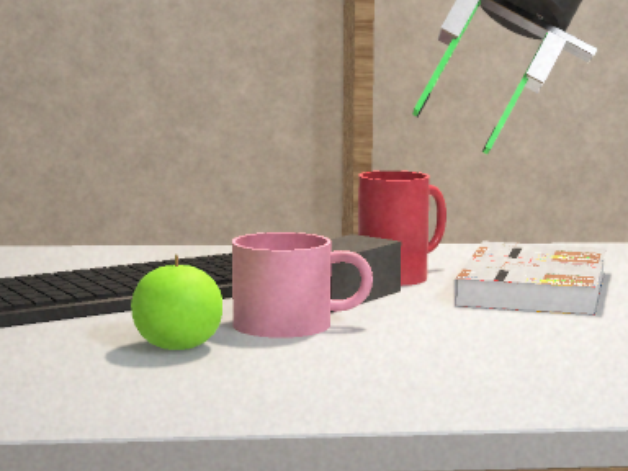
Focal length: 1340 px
In this image, the depth of the book at (532, 278) is roughly 1.2 metres.
The distance from the mug at (288, 283) to the keyboard at (56, 293) is 0.2 metres.
As for the mug at (288, 283) and the spot at (380, 234), the farther away is the spot at (380, 234).
The distance separating the spot at (241, 259) and the book at (532, 278) is roughly 0.3 metres.
From the lens, the keyboard at (56, 293) is about 1.2 metres away.
The spot at (337, 269) sits 1.2 metres from the camera.
The segment joining the spot at (380, 234) and the spot at (287, 301) has a length of 0.2 metres.
